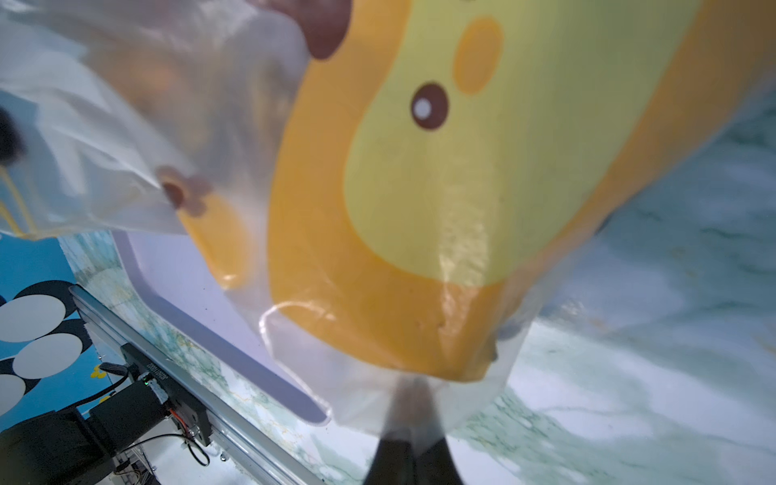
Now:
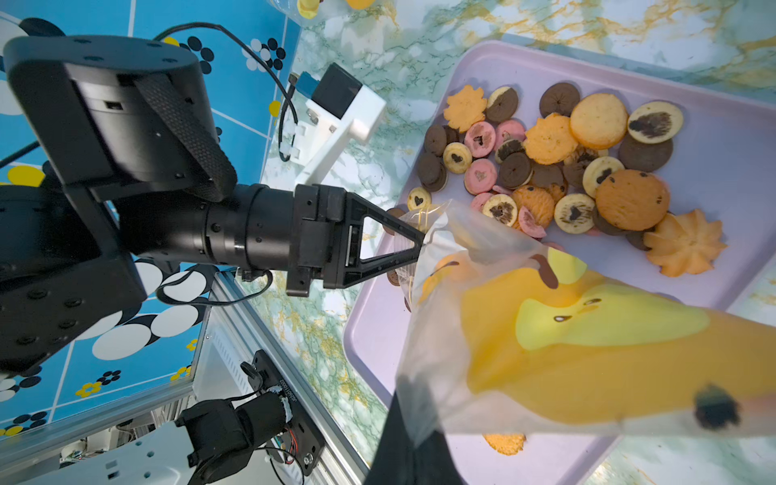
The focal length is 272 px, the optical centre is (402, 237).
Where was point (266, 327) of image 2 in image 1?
[122, 316]
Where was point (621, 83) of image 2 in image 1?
out of view
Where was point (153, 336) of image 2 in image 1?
[28, 381]
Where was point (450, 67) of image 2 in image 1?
out of view
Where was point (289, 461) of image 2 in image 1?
[187, 440]
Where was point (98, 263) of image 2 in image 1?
moved
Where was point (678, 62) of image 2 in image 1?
out of view
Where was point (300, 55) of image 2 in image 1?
out of view
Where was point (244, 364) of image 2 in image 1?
[115, 365]
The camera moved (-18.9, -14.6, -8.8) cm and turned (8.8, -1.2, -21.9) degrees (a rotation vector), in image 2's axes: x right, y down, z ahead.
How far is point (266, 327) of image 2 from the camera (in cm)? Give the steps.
Same point in image 1: (122, 316)
Lens distortion: small
Without the rotation = (122, 316) rotated by (-8.8, 1.2, 21.9) degrees = (109, 248)
Parallax in x = 109 − 266 = -157 px
Pixels from centre = 109 − 402 = -293 px
Depth = (focal length × move right − pixels from centre × move ahead) ÷ parallax = (272 × (-18.9) − (-293) × (-8.8)) ÷ (-157) = (-5140.8 − 2578.4) ÷ (-157) = -7719.2 ÷ (-157) = 49.2 cm
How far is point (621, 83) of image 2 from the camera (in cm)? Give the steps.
Same point in image 1: out of view, so can't triangulate
Estimated depth ≈ 21.4 cm
